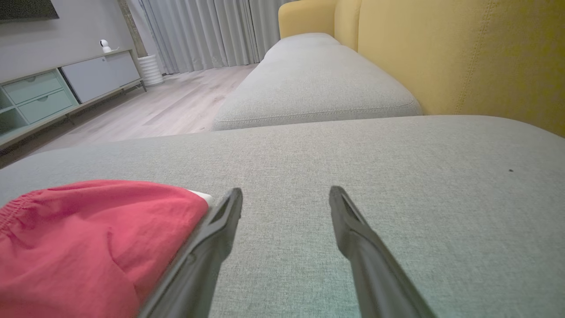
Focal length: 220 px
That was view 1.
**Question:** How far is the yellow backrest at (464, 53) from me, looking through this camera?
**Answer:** about 420 mm

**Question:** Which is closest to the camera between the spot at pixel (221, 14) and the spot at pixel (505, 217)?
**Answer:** the spot at pixel (505, 217)

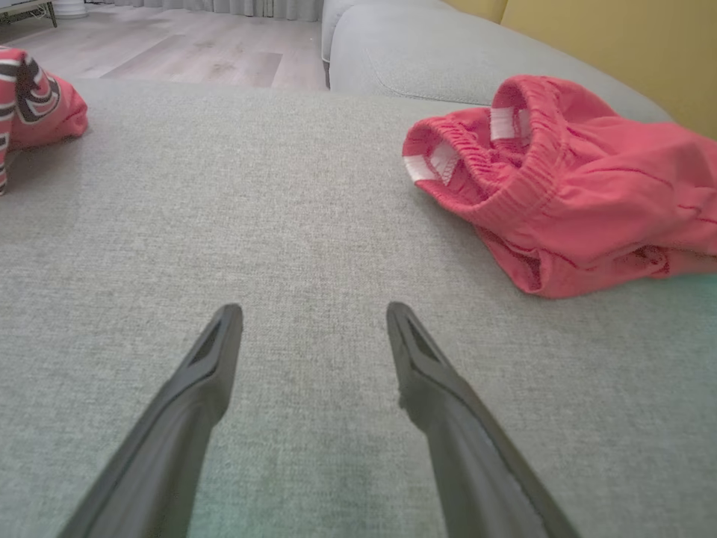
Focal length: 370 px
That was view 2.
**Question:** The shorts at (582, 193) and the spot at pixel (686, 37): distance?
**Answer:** about 875 mm

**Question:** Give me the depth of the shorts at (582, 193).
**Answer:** about 155 mm

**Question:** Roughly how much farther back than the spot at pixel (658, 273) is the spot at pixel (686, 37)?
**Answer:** about 541 mm

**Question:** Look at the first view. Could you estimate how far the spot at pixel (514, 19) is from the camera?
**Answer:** about 346 mm

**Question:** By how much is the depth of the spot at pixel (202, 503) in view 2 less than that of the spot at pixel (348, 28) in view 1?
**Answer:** 1394 mm

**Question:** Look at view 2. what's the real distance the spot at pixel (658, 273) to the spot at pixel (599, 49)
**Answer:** about 1025 mm

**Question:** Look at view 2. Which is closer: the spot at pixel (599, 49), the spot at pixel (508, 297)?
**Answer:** the spot at pixel (508, 297)

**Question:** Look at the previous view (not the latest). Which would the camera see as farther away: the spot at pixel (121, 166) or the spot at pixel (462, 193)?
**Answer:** the spot at pixel (121, 166)

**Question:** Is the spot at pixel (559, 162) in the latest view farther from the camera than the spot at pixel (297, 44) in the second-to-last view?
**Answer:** nope

